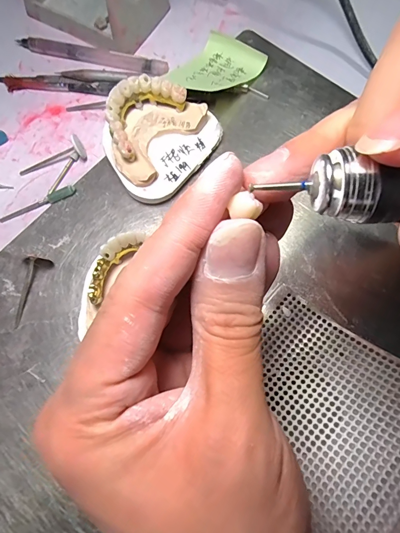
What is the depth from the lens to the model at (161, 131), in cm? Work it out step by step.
Edges: (111, 90), (194, 173)
Actual span across the view: about 7.8 cm
Apparent span = sqrt((194 - 111)^2 + (173 - 90)^2) = 117 px
Focal length: about 340 px
Depth = focal length * actual span / apparent span = 340 * 7.8 / 117 = 22.7 cm
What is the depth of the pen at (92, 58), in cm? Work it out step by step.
Edges: (16, 41), (168, 70)
Actual span across the view: about 11.8 cm
Apparent span = sqrt((168 - 16)^2 + (70 - 41)^2) = 155 px
Depth = focal length * actual span / apparent span = 340 * 11.8 / 155 = 25.9 cm
